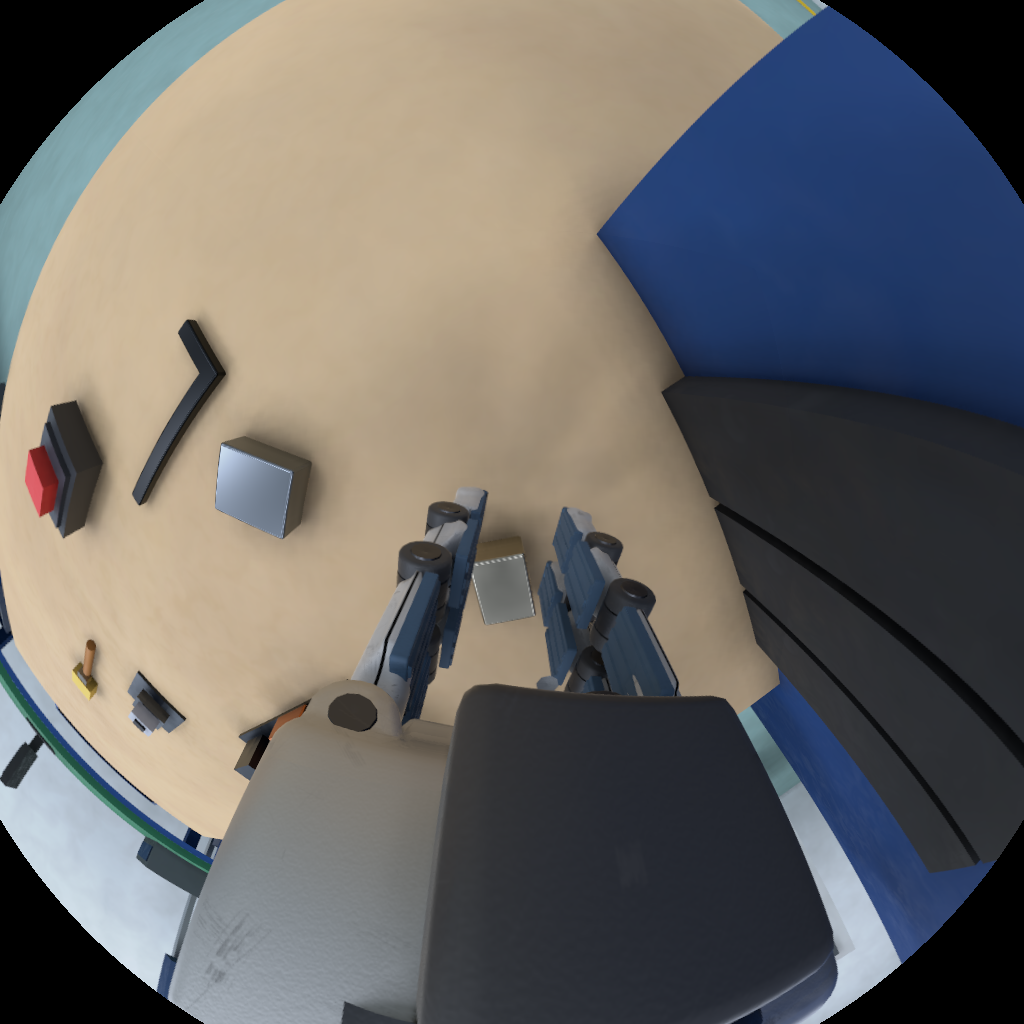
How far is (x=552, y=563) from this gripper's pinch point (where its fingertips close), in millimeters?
25

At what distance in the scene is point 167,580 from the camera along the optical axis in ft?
0.690

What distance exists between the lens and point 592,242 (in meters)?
0.161

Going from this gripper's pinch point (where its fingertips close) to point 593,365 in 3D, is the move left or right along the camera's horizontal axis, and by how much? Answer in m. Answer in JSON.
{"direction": "right", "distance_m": 0.044}

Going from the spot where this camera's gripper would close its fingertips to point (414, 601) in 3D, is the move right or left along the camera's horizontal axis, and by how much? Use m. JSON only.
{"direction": "left", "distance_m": 0.023}

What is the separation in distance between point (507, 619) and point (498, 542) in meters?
0.046

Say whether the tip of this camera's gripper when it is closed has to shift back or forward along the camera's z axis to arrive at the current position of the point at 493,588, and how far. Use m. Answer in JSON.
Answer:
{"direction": "forward", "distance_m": 0.051}

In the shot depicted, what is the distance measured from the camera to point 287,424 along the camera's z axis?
18.3 centimetres

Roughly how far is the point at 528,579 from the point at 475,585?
3.0 cm

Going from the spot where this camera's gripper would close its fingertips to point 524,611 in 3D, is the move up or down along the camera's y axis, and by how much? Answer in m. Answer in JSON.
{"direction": "down", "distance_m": 0.036}

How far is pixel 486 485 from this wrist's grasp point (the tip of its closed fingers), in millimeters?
71

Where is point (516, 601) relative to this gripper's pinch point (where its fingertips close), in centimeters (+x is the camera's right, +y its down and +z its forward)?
(0.1, 2.9, 5.5)

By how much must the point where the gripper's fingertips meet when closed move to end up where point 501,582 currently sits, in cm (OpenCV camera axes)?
(-0.7, 1.6, 5.0)

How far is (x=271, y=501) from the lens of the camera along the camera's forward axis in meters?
0.172

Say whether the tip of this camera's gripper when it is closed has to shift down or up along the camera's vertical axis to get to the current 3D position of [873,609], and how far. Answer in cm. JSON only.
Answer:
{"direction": "down", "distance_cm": 1.8}

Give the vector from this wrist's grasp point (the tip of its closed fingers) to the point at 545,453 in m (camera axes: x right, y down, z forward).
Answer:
(0.018, -0.056, 0.053)

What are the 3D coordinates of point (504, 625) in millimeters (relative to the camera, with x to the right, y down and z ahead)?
(-5, 78, 240)

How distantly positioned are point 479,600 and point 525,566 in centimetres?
3.4

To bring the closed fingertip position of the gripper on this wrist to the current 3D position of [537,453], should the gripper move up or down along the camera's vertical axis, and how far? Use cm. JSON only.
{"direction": "up", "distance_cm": 5.6}

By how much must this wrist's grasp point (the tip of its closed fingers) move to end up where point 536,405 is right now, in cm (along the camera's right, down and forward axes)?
(1.2, -8.1, 4.4)
